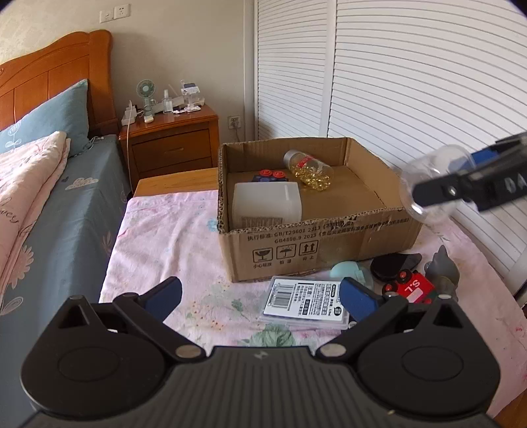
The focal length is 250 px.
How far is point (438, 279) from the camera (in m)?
0.211
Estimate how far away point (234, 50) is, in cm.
120.8
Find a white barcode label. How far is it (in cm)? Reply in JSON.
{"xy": [293, 298], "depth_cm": 23.3}
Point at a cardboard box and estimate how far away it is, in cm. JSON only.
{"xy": [359, 219], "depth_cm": 23.5}
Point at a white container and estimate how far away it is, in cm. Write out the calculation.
Pixel: (259, 204)
Edges: (232, 206), (300, 201)
Apparent span = sqrt((300 - 232)**2 + (206 - 201)**2) = 68 px
Physical span ~ 8.1 cm
Depth = focal length * physical span / apparent span = 250 * 8.1 / 68 = 29.8 cm
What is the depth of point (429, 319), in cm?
6.4
